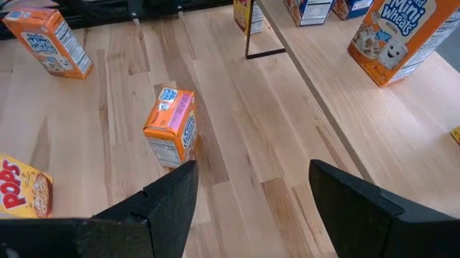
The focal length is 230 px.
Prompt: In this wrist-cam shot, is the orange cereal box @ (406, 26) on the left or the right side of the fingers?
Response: right

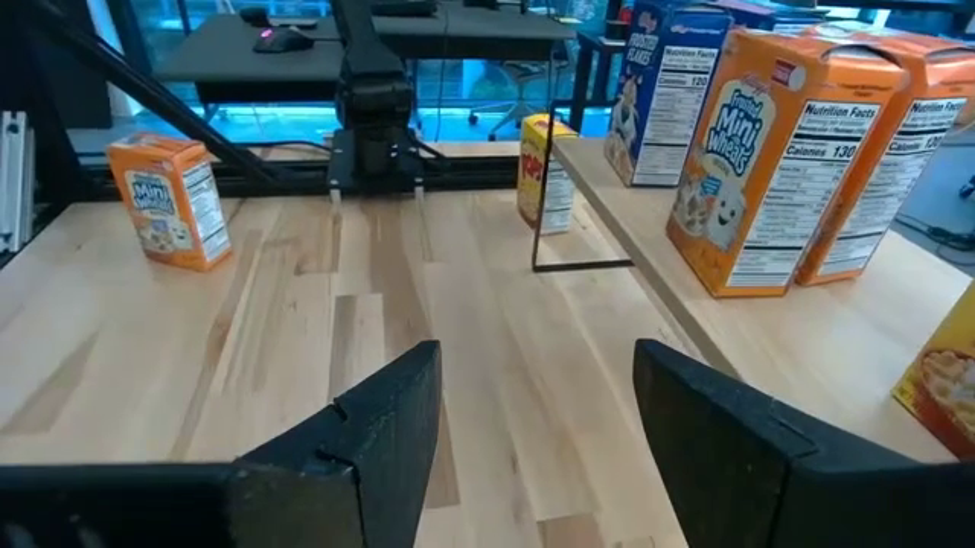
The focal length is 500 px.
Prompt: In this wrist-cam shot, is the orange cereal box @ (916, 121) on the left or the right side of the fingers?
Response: right

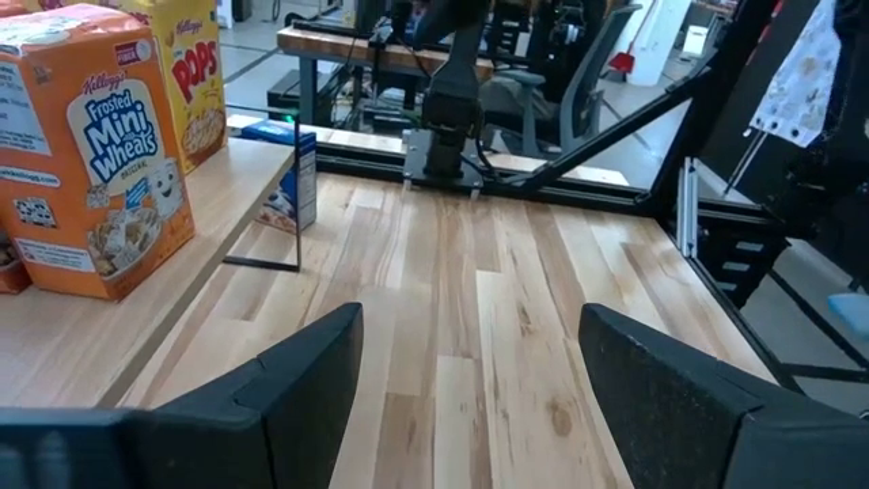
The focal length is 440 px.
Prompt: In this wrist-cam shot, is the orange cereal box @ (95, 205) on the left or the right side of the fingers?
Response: left

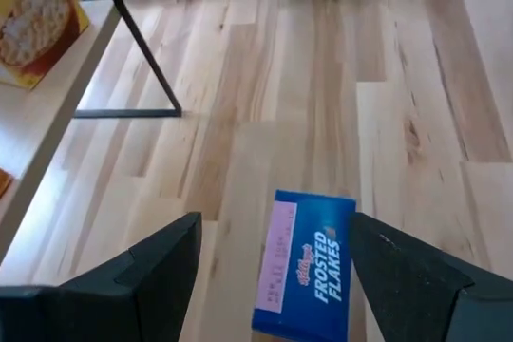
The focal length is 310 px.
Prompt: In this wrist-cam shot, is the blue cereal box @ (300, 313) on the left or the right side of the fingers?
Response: right

